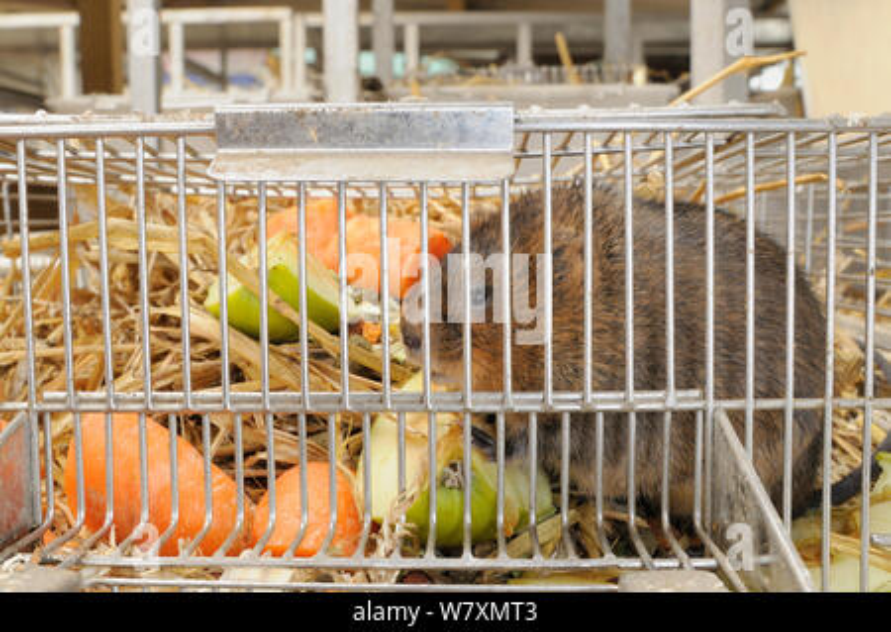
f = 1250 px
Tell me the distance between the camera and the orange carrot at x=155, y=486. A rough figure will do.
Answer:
418 mm.
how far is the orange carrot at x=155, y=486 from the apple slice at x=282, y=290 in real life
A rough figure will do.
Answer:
83 mm.
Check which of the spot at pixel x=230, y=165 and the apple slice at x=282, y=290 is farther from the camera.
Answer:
The apple slice at x=282, y=290.
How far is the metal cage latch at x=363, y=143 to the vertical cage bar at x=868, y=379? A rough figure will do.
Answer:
175 mm.
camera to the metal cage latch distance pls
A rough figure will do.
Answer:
375 mm.
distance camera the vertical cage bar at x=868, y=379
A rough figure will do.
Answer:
397 mm.
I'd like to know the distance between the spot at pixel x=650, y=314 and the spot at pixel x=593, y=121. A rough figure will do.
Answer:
109 mm.
